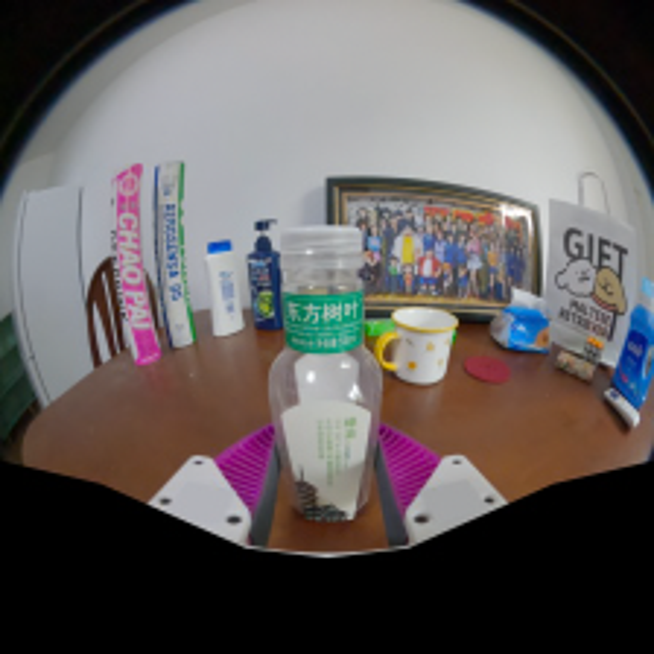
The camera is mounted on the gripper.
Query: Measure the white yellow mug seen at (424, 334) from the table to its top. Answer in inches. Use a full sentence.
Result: As it sits, the white yellow mug seen at (424, 334) is 3.4 inches tall.
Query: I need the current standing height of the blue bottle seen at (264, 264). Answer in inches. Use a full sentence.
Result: The blue bottle seen at (264, 264) rises 6.9 inches from the table.
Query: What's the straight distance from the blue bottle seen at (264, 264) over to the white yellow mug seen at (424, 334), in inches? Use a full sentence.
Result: The estimated distance from the white yellow mug seen at (424, 334) to the blue bottle seen at (264, 264) is 13.5 inches.
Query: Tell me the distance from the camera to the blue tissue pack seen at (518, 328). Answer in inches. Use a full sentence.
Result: The estimated depth of the blue tissue pack seen at (518, 328) from the camera is 15.9 inches.
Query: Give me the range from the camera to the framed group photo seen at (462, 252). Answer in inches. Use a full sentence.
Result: The depth of the framed group photo seen at (462, 252) is 21.3 inches.
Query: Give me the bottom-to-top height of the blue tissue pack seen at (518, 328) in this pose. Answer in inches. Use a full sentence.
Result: In this pose, the height of the blue tissue pack seen at (518, 328) is 2.9 inches.
